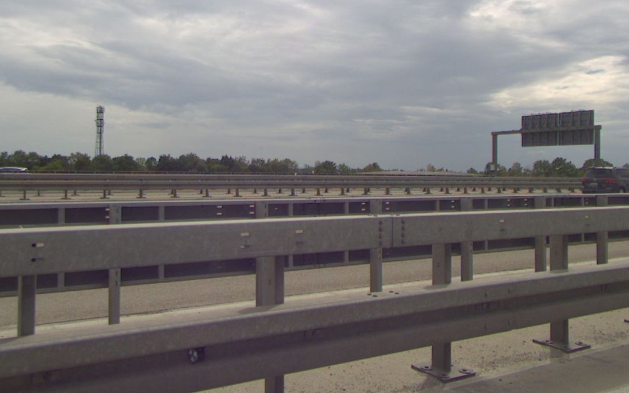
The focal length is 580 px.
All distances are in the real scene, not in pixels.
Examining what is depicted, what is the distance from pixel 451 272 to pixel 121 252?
4.88 meters

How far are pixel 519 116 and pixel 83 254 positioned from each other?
263ft

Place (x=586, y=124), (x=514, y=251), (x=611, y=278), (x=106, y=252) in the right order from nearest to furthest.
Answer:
1. (x=611, y=278)
2. (x=106, y=252)
3. (x=514, y=251)
4. (x=586, y=124)

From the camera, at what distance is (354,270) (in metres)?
8.23

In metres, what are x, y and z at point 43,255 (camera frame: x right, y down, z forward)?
(-4.03, 0.85, 8.38)

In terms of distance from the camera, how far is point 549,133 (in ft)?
257

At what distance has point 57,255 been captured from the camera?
8497mm

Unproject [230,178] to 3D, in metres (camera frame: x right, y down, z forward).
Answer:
(-3.37, -0.69, 22.68)

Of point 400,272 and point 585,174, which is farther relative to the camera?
point 585,174

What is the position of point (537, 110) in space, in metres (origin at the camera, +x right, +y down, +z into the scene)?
(29.61, -11.24, 79.81)

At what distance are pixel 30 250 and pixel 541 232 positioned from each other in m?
7.40

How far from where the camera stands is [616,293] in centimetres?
456

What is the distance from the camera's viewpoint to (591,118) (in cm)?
7291

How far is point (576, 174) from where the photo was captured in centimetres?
2909

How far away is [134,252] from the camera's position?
8986 millimetres

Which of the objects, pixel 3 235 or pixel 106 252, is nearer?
pixel 3 235

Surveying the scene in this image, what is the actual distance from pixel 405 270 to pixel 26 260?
5471mm

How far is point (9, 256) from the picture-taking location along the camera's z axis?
833 centimetres

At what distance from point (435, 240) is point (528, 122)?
267 ft

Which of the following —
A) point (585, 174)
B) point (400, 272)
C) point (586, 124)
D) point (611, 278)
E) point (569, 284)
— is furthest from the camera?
point (586, 124)

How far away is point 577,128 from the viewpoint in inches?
2963

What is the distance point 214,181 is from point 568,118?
6509cm

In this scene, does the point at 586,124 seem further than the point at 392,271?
Yes
